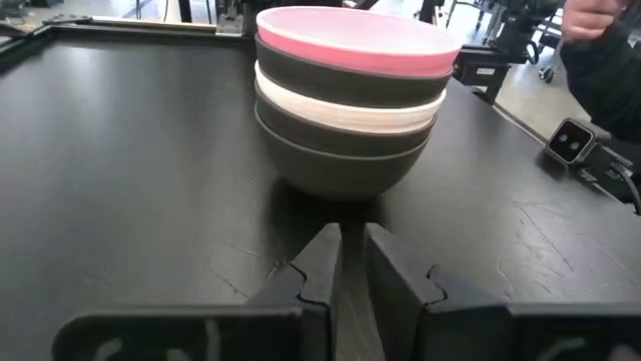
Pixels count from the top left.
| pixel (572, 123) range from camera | 39 cm |
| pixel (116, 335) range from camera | 4 cm |
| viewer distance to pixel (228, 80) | 50 cm |
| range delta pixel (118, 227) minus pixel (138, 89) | -20 cm |
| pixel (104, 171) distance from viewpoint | 30 cm |
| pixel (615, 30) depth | 46 cm |
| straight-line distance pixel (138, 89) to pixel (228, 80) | 13 cm |
